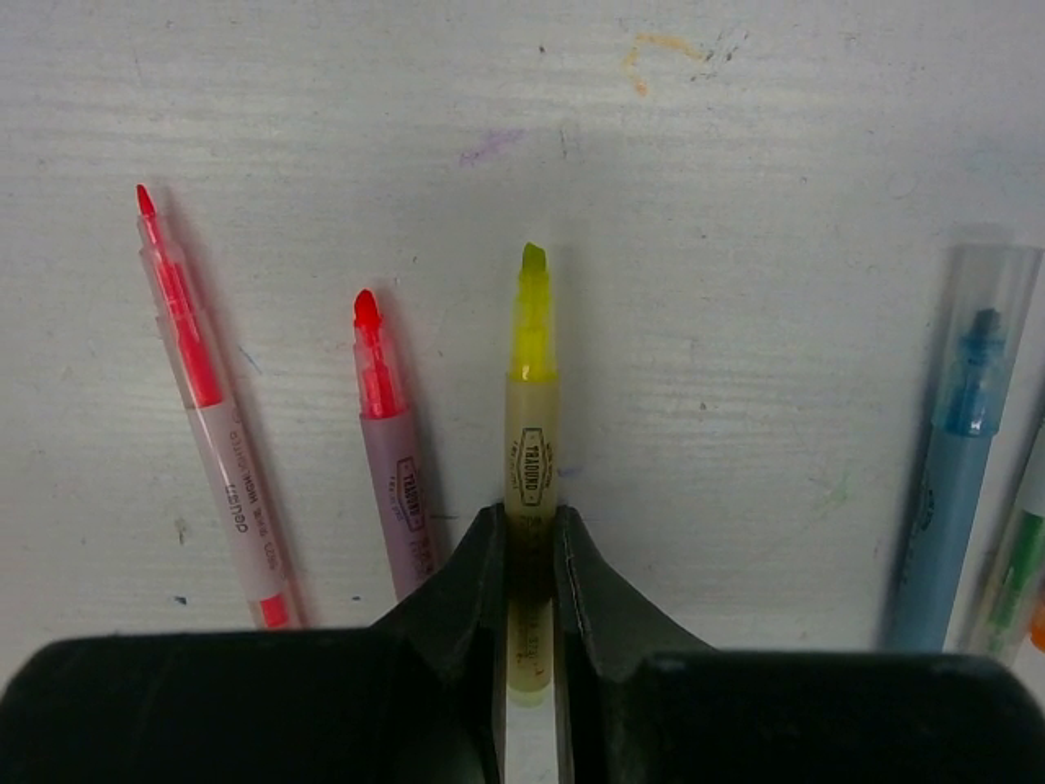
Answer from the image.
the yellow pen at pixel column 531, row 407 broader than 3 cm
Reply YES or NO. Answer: NO.
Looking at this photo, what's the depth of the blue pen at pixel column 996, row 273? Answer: 13.1 cm.
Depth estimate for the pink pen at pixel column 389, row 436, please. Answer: 13.7 cm.
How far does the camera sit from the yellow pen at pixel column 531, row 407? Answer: 12.6 cm.
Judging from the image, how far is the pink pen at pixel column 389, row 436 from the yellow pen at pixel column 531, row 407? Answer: 3.3 cm.
